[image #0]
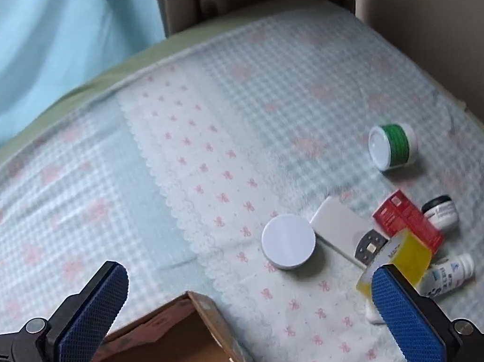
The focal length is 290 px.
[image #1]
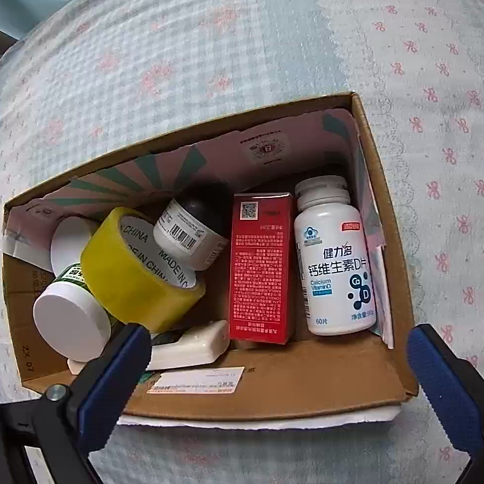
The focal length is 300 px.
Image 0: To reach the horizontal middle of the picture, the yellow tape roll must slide left.
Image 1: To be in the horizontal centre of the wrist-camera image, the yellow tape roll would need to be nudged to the right.
